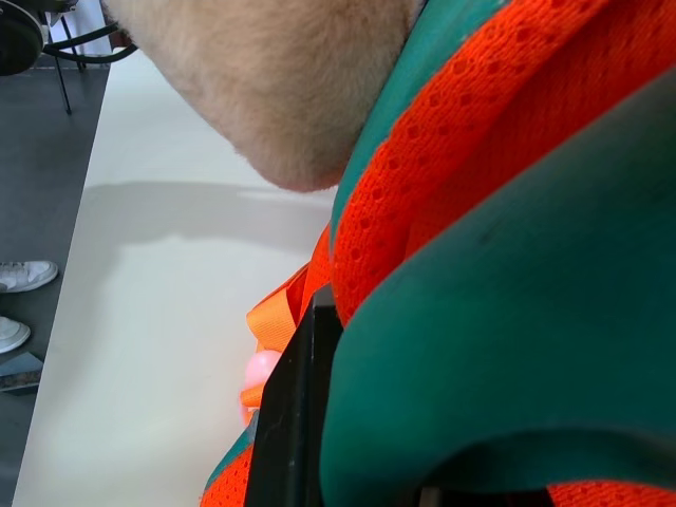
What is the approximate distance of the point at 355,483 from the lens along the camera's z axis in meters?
0.06

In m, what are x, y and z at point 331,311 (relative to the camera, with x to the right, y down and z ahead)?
(0.000, 0.010, 0.076)

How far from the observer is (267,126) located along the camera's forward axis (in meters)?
0.07

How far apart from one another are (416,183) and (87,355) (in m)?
0.28

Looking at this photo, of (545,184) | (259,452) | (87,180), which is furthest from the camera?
(87,180)

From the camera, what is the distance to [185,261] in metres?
0.32

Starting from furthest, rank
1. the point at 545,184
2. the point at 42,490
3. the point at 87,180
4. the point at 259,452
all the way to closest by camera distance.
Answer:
the point at 87,180
the point at 42,490
the point at 259,452
the point at 545,184

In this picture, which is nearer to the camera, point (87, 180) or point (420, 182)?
point (420, 182)

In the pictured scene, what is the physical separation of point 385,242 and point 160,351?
25.0cm

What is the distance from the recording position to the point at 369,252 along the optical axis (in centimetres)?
6.1

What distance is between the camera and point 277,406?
0.227ft

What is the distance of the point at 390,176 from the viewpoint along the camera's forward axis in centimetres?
5.6

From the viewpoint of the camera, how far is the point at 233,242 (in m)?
0.34

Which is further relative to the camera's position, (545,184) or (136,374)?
(136,374)

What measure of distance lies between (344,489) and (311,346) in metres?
0.02

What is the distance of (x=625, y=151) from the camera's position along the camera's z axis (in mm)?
43

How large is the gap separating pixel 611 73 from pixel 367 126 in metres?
0.03

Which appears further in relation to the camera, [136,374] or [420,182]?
[136,374]

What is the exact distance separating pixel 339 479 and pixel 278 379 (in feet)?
0.07

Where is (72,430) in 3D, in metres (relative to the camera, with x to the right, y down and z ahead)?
(-0.148, 0.101, 0.234)

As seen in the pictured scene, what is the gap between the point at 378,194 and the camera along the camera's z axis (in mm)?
57

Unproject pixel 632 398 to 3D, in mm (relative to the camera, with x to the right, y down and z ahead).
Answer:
(35, 17, 48)

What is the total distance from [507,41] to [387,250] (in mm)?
30
